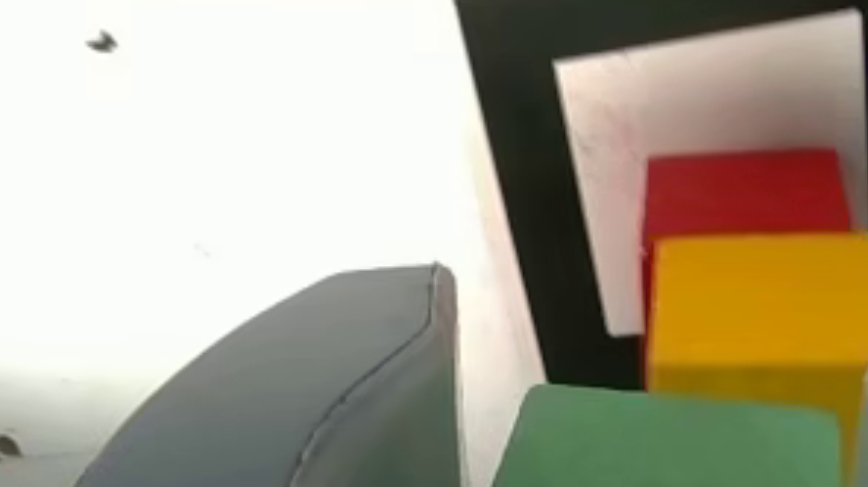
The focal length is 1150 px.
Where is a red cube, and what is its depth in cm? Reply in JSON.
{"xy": [731, 192], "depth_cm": 23.1}
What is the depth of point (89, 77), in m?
0.260
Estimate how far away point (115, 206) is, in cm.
28.0
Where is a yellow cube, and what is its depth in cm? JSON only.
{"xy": [784, 321], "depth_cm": 19.1}
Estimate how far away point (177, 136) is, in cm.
26.5
